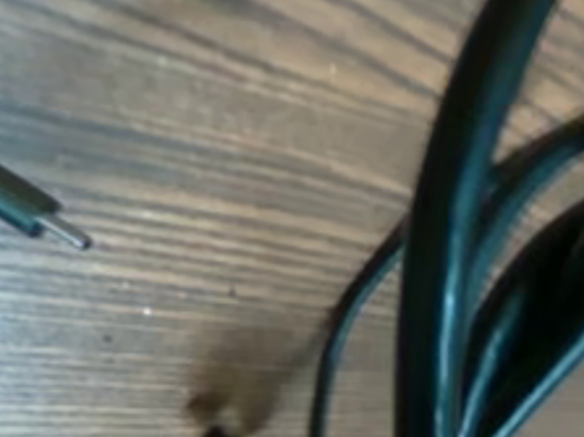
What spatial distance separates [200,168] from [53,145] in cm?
3.2

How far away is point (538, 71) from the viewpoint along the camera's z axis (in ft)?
0.74

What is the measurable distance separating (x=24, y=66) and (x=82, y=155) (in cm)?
2.2

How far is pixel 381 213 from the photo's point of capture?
22.7 centimetres

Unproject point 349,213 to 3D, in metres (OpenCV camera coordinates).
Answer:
(0.016, -0.001, 0.222)

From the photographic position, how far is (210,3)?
18.0cm

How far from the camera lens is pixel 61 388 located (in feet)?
0.70

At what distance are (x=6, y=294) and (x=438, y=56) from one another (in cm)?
11.2

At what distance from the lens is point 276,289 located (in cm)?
22.5

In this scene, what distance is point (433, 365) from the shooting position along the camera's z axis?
3.01 inches

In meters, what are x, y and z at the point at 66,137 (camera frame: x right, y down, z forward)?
(-0.044, -0.016, 0.182)

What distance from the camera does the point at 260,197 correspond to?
209 mm

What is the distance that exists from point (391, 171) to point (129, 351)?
0.08 m

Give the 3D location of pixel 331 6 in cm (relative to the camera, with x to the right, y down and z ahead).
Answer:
(0.9, -4.7, 19.1)

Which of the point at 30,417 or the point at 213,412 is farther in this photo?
the point at 213,412

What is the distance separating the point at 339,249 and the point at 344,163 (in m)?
0.03

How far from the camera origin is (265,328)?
0.23 meters

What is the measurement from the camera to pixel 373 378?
258 mm

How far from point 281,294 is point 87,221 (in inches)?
2.21
